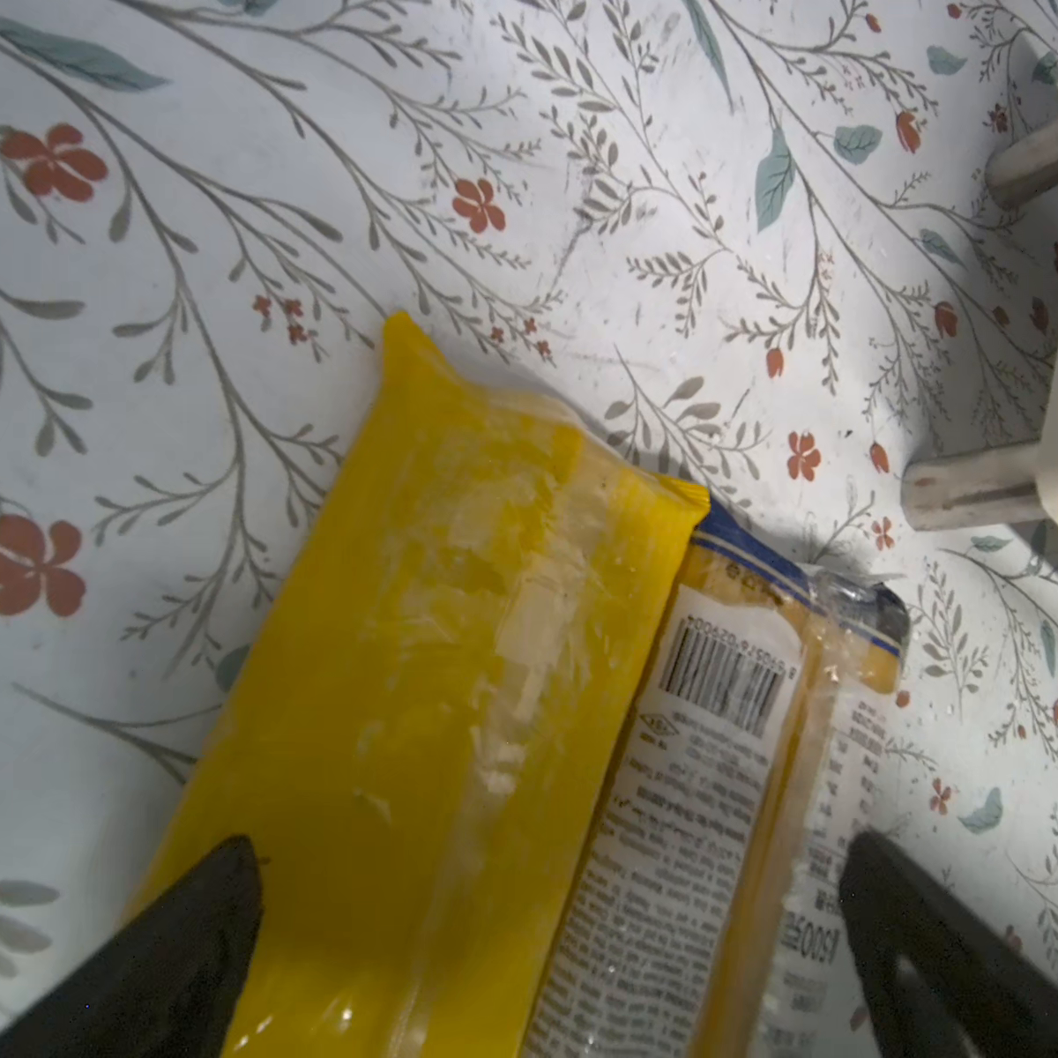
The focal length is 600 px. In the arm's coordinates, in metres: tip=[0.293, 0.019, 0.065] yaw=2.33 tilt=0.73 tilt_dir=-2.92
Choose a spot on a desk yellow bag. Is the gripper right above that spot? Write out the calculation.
Desk yellow bag: at (405, 758)
Going straight down, the gripper lands at: (491, 826)
Offset right in the picture ≈ -0.017 m
Offset up in the picture ≈ 0.013 m
Picture right, in the arm's axes = (cos(yaw), sin(yaw)) = (cos(2.33), sin(2.33)) = (-0.688, 0.725)
Picture up, in the arm's axes = (-sin(yaw), cos(yaw)) = (-0.725, -0.688)
Move = offset right × picture right + offset up × picture up = -0.017 × (-0.688, 0.725) + 0.013 × (-0.725, -0.688) = (0.002, -0.021) m
Goal = tip + move = (0.293, 0.019) + (0.002, -0.021) = (0.295, -0.002) m
Length of the move = √(0.002² + (-0.021)²) = 0.021 m
Lined up (within 0.02 m)? 0.021 ≥ 0.02, so no
